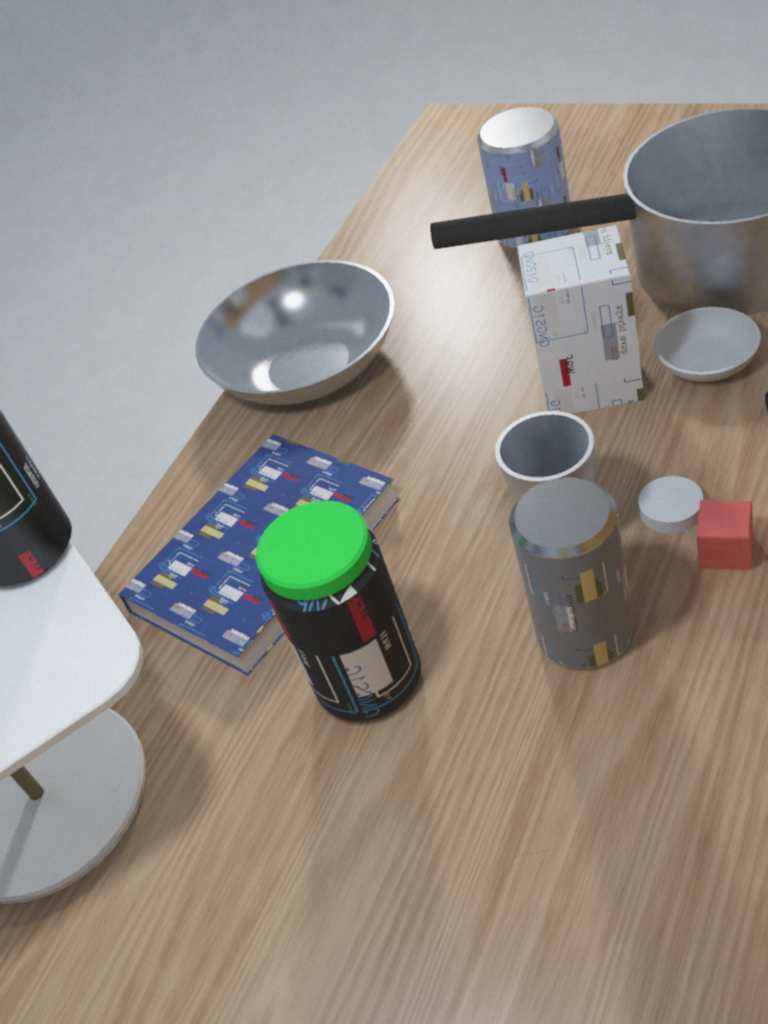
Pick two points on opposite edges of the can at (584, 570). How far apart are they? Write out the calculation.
Real size: about 6.4 cm
Opposite edges: (523, 583), (624, 563)
Apparent size = sqrt((624 - 523)^2 + (583 - 563)^2) = 103 px
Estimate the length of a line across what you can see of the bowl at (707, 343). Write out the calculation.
Real size: about 8.1 cm
Opposite edges: (655, 351), (759, 336)
Apparent size = sqrt((759 - 655)^2 + (351 - 336)^2) = 105 px
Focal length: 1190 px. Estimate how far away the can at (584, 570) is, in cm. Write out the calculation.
Depth = focal length * real size / apparent size = 1190 * 6.4 / 103 = 73.9 cm
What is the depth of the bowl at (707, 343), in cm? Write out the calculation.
Depth = focal length * real size / apparent size = 1190 * 8.1 / 105 = 91.8 cm
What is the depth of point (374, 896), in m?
0.718
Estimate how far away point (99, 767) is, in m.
0.823
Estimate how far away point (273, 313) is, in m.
1.118
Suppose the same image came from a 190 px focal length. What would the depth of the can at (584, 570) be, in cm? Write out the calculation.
Depth = focal length * real size / apparent size = 190 * 6.4 / 103 = 11.8 cm
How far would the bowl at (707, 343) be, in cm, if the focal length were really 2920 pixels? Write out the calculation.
Depth = focal length * real size / apparent size = 2920 * 8.1 / 105 = 225.3 cm
